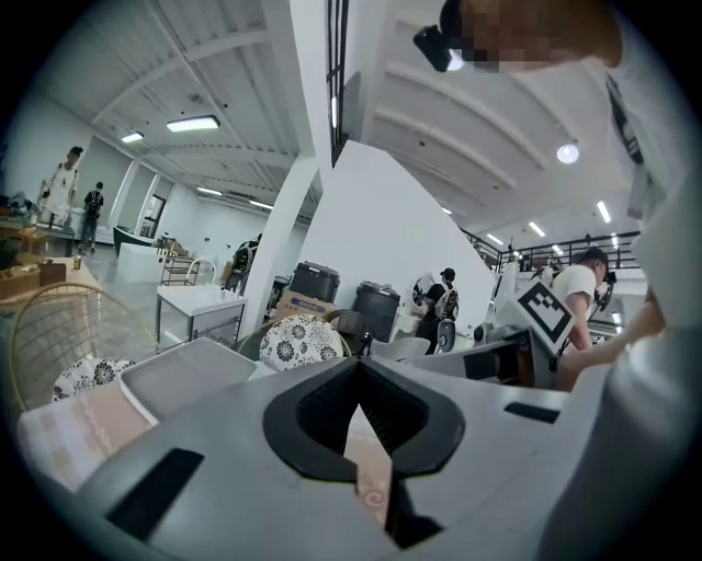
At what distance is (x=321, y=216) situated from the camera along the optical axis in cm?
253.8

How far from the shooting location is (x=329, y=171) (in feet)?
7.93

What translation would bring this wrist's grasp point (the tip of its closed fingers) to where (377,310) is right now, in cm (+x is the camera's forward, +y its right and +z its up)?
(180.4, 28.5, -33.0)

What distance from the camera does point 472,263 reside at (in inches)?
112.77

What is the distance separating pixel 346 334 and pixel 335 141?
10.601 ft

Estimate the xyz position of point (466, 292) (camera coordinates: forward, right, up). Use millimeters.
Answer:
(2829, 2196, -268)

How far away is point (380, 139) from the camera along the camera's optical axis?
457.4 cm

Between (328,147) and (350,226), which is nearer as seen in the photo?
(328,147)

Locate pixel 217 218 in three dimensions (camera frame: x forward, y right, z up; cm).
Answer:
(439.5, -445.9, 197.3)

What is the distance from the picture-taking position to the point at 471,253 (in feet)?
9.41

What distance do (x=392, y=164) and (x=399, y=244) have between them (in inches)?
61.92

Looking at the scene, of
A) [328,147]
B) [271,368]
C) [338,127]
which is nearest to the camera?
[271,368]

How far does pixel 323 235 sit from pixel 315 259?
40.2 centimetres

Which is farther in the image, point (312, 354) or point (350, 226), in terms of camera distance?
point (350, 226)

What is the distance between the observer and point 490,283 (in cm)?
292.4

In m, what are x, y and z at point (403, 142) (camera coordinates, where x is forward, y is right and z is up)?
(4.409, 1.639, 4.443)

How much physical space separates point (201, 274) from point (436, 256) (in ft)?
20.52

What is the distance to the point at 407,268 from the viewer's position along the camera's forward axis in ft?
8.79

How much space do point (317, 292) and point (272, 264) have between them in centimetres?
57.8

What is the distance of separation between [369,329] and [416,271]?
1448 millimetres

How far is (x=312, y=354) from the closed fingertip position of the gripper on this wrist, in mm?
718

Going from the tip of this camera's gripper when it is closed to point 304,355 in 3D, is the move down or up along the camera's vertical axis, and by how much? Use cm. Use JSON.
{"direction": "down", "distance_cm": 31.0}

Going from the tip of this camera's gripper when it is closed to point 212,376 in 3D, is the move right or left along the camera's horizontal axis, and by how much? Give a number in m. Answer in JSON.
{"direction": "left", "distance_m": 0.356}

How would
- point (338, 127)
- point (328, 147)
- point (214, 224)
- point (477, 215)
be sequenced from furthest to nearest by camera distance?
point (477, 215), point (214, 224), point (338, 127), point (328, 147)

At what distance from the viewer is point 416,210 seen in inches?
107.19

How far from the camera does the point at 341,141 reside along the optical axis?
8.845 feet

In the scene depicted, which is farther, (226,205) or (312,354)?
(226,205)
